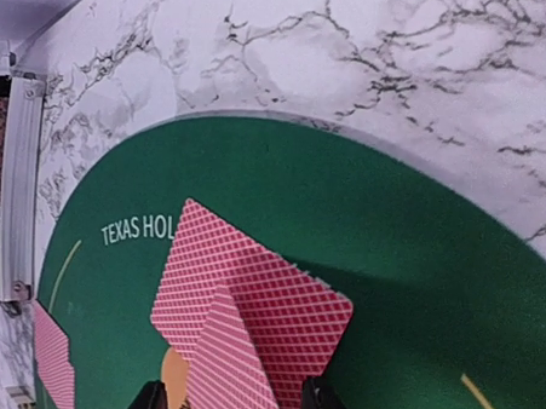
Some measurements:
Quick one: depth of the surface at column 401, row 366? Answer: 4.3 inches
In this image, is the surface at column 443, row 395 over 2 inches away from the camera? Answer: yes
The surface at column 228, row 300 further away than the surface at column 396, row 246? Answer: yes
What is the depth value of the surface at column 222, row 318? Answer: 5.6 inches
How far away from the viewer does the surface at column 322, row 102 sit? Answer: 5.3 inches
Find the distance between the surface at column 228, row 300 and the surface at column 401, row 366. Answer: 2.7 inches
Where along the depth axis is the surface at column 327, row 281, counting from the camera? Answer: 5.0 inches
